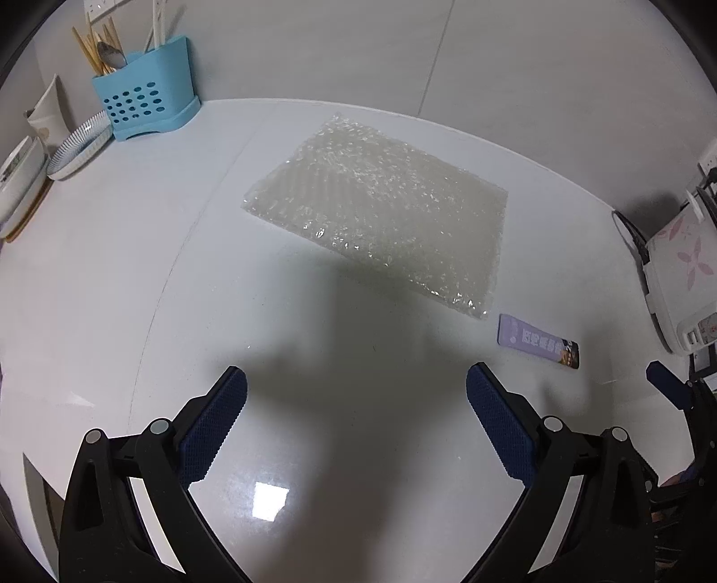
(1) is the camera less than 42 cm away from the bubble wrap sheet at [381, 215]
Answer yes or no.
Solution: Yes
(2) Give the 3D distance separating the spot at pixel [264, 517] and the spot at pixel [528, 121].
Solution: 50.2 cm
(3) Locate a white countertop and estimate the distance from the camera (cm).
Solution: [134, 278], 18.5 cm
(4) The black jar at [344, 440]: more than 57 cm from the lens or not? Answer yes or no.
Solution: No black jar in view, so I can't say.
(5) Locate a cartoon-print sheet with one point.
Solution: There isn't a cartoon-print sheet in this view.
(6) Give the pixel coordinates of a purple snack wrapper.
Solution: [537, 341]
